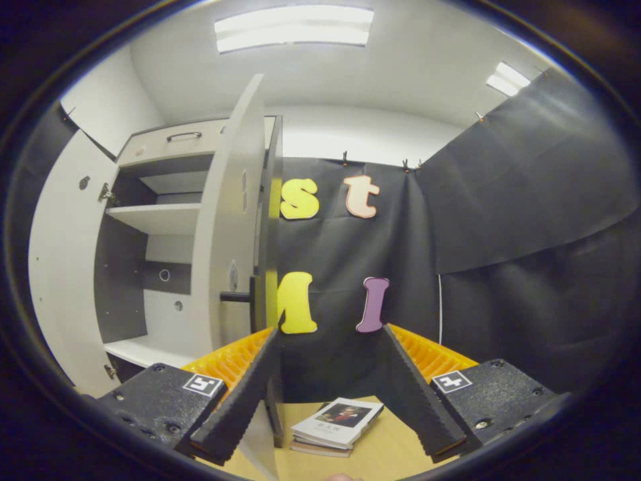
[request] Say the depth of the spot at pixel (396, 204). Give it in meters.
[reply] 0.992 m
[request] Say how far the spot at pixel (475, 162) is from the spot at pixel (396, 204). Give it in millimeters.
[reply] 463 mm
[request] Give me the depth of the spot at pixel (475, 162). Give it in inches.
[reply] 27.3 in
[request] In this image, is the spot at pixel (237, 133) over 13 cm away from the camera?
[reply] yes
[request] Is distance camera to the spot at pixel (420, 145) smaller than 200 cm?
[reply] yes
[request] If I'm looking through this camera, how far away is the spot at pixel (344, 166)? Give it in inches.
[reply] 42.7 in
